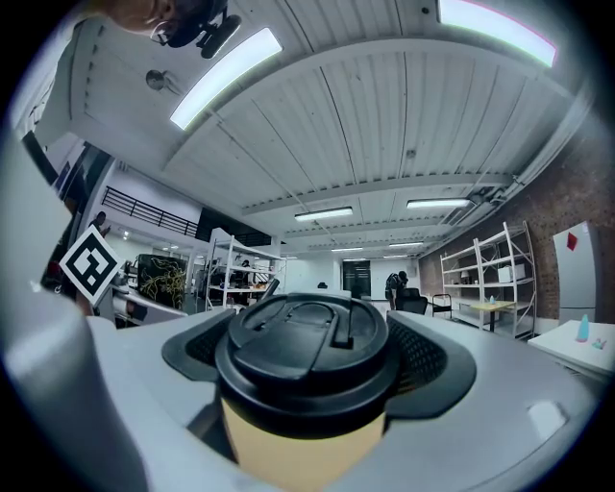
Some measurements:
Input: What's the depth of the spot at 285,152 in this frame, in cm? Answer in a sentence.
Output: The camera sees the spot at 285,152 at a depth of 167.0 cm.
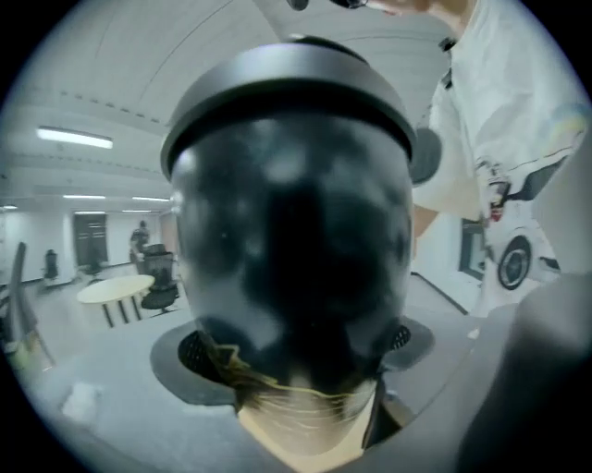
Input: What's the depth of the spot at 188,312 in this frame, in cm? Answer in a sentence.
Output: The camera sees the spot at 188,312 at a depth of 162.5 cm.
